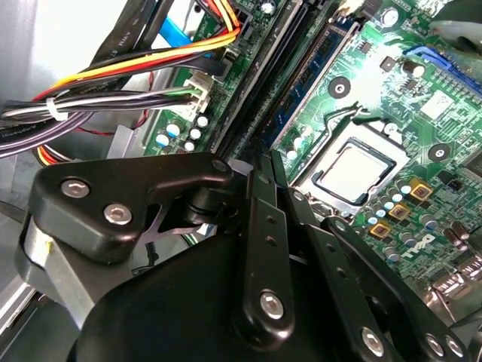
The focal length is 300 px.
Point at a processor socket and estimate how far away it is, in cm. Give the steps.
Pixel: (358, 158)
Edge pixels: (330, 206), (381, 121)
Size in the image = √((381 - 330)² + (206 - 121)²) = 99 px
True size ≈ 6.1 cm
Depth = focal length · true size / size in the image = 300 · 6.1 / 99 = 18.5 cm
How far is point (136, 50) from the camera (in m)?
0.112
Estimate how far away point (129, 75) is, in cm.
11.6
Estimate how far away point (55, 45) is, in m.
0.175
